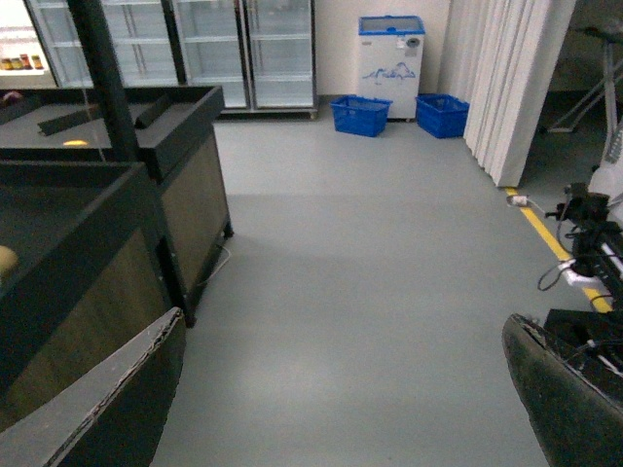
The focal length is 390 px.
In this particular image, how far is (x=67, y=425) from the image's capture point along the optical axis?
0.062 metres

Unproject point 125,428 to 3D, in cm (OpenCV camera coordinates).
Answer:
(-3.6, 3.6, 7.3)

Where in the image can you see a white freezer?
(389, 53)

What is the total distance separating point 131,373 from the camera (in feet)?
0.244

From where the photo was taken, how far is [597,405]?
0.230ft

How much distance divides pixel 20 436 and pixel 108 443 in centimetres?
1.4

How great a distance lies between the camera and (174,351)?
0.091 meters

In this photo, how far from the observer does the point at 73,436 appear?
60 mm

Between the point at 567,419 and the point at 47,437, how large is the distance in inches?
3.72

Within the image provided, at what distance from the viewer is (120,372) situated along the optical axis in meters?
0.074

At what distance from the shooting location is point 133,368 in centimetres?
7.5

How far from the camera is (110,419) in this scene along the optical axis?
0.069m

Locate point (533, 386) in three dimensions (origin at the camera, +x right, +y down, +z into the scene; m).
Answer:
(0.050, 0.033, 0.086)
